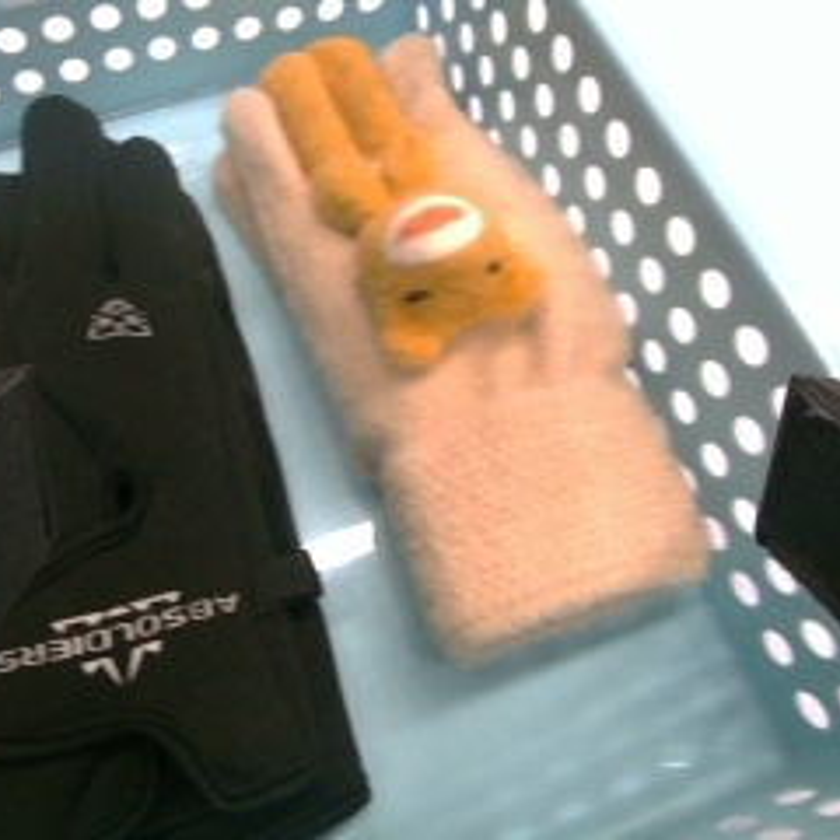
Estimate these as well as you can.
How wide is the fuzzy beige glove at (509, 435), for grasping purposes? 7.4 centimeters.
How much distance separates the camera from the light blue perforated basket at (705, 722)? 19.3 centimeters.
